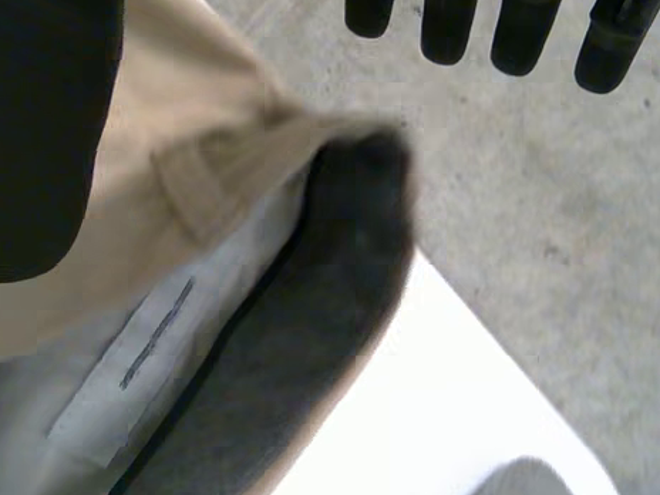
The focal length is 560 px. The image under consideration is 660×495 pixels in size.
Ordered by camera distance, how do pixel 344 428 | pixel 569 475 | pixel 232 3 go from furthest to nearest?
1. pixel 232 3
2. pixel 569 475
3. pixel 344 428

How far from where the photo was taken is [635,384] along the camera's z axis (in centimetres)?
55.5

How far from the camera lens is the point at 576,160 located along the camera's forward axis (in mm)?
537

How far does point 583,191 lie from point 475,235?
4.54 inches

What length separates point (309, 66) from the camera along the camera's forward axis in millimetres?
625

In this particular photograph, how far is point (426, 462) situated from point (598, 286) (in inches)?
12.26

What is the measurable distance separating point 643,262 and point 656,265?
0.012 meters

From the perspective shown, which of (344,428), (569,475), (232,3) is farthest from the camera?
(232,3)

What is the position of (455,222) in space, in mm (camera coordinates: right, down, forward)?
(135, -27, 595)

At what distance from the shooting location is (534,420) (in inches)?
20.57

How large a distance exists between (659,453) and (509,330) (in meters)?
0.191

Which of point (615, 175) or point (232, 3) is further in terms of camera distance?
point (232, 3)

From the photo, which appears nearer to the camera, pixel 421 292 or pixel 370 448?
pixel 370 448

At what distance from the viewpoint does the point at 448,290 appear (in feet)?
1.951

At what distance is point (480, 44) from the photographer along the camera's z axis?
551 millimetres

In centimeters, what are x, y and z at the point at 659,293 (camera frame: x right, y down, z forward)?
(32.0, 4.5, 53.1)

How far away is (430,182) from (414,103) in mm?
86

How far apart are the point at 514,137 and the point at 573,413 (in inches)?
11.69

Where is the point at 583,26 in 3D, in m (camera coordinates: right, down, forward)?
(0.239, -0.208, 0.511)

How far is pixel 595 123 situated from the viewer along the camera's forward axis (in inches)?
20.63

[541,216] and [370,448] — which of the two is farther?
[541,216]

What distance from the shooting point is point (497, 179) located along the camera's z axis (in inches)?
22.44

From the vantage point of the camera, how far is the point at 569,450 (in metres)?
0.538
